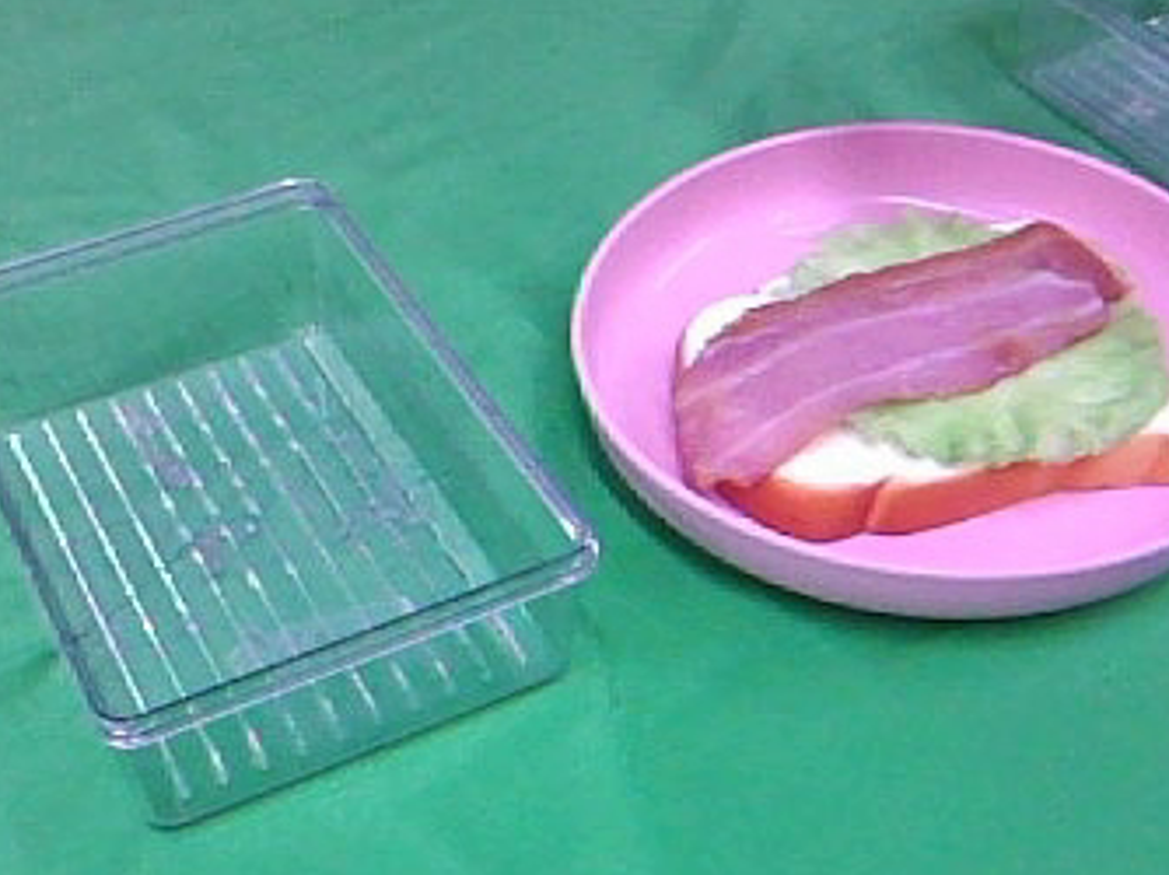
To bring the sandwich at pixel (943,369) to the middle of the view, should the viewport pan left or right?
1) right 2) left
1
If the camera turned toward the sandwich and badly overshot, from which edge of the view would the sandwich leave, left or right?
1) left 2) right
1
